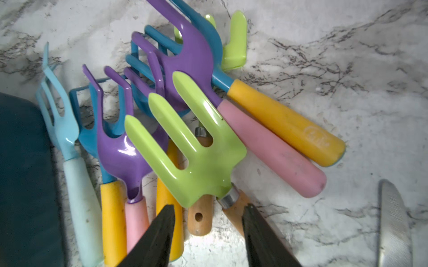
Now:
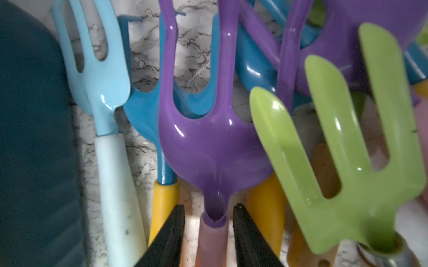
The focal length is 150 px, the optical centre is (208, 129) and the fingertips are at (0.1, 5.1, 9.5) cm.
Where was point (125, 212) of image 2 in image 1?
[85, 207]
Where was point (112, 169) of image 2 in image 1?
[74, 180]
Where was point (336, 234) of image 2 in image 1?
[196, 192]
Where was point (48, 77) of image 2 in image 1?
[32, 133]
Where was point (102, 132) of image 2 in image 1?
[67, 158]
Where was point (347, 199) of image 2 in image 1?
[195, 168]
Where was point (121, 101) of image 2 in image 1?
[76, 136]
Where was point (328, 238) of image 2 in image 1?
[189, 195]
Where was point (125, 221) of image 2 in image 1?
[85, 213]
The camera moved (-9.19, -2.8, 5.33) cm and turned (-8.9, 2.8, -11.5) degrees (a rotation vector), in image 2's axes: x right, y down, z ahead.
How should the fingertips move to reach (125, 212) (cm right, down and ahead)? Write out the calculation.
In image 1: (85, 207)
Lens distortion: small
With the camera's turn undone = (85, 207) rotated by (8.9, -2.8, 11.5) degrees = (69, 156)
Parallax in x = 69 - 125 = -56 px
Pixels from centre = 69 - 208 = -139 px
Depth = (focal length * move right - pixels from centre * move ahead) / parallax = (150 * (-9.19) - (-139) * 5.33) / (-56) = (-1378.5 - (-740.87)) / (-56) = -637.63 / (-56) = 11.4 cm
Right of the camera ~ -6.3 cm
Down from the camera ~ 5.9 cm
From the fingertips = (right, down, depth) - fingertips = (-6.3, 5.9, 11.4) - (0.1, 5.1, 9.5) = (-6.4, 0.8, 1.9) cm
Is that point where the fingertips would close? no
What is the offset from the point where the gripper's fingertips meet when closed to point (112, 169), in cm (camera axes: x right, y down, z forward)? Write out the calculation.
In image 1: (74, 180)
Lens distortion: small
With the camera's turn undone = (74, 180) rotated by (8.9, -2.8, 11.5) degrees = (59, 128)
Parallax in x = 59 - 112 = -53 px
Pixels from centre = 59 - 208 = -149 px
Depth = (focal length * move right - pixels from centre * move ahead) / parallax = (150 * (-9.19) - (-149) * 5.33) / (-53) = (-1378.5 - (-794.17)) / (-53) = -584.33 / (-53) = 11.0 cm
Right of the camera ~ -7.0 cm
Down from the camera ~ 2.8 cm
From the fingertips = (right, down, depth) - fingertips = (-7.0, 2.8, 11.0) - (0.1, 5.1, 9.5) = (-7.1, -2.3, 1.5) cm
Is that point where the fingertips would close? no
